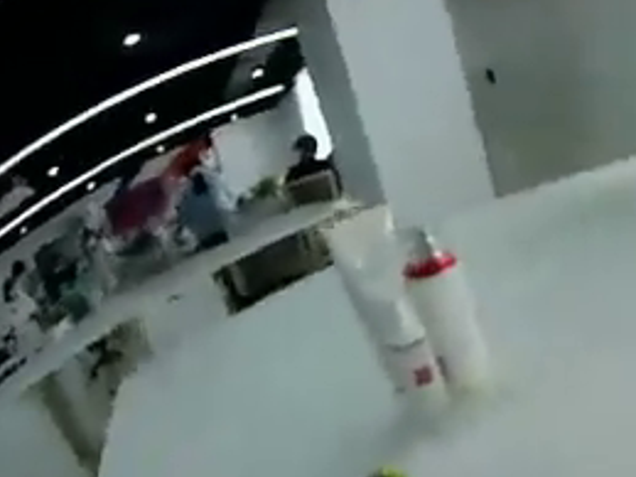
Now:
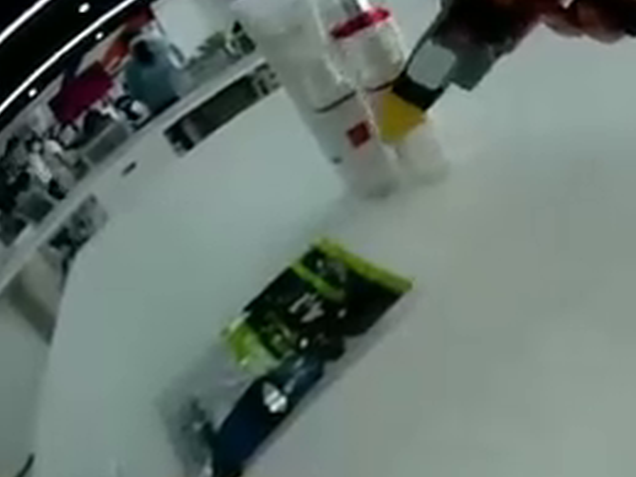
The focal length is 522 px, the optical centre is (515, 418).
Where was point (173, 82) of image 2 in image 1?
[222, 218]
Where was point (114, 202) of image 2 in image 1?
[159, 335]
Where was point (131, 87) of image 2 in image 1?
[182, 211]
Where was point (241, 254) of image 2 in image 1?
[304, 454]
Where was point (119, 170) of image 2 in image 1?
[164, 298]
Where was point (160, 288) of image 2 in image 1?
[220, 462]
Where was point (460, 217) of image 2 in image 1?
[507, 466]
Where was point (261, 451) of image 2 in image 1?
out of view
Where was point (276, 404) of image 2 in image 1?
out of view
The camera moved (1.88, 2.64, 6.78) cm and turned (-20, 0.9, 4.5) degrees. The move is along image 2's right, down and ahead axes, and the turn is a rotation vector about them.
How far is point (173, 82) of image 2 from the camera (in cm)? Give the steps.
Match in image 1: (222, 218)
Lens distortion: too large to triangulate
Depth ≈ 255.6 cm
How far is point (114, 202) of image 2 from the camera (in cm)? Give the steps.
Match in image 1: (159, 335)
Lens distortion: too large to triangulate
Depth ≈ 155.5 cm
